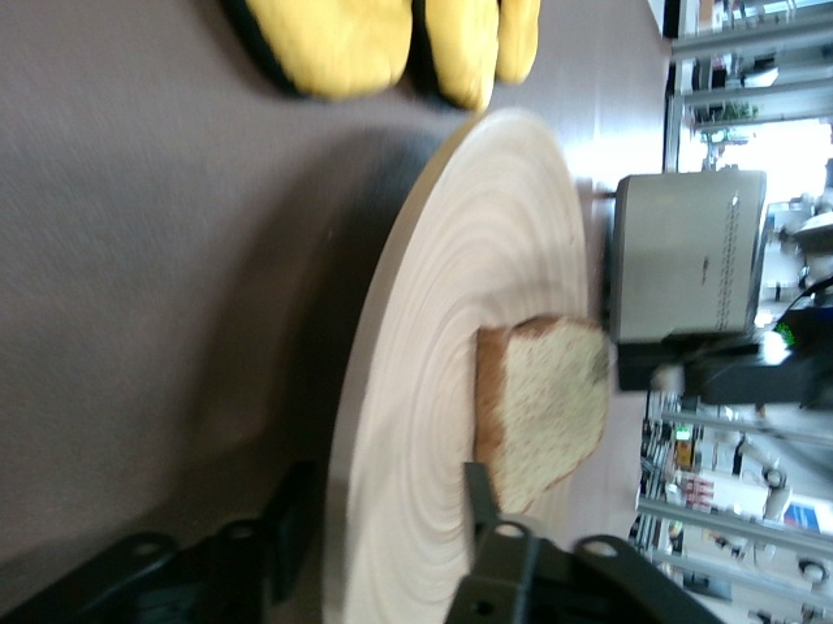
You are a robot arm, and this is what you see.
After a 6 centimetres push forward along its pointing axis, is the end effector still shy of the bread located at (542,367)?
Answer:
Yes
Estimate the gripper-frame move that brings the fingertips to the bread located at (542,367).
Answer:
It's 0.082 metres to the right, 0.021 metres up and 0.137 metres forward in the gripper's frame.
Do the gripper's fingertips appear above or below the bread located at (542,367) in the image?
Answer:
In the image, the gripper's fingertips are below the bread located at (542,367).
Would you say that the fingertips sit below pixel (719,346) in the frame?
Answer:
Yes.
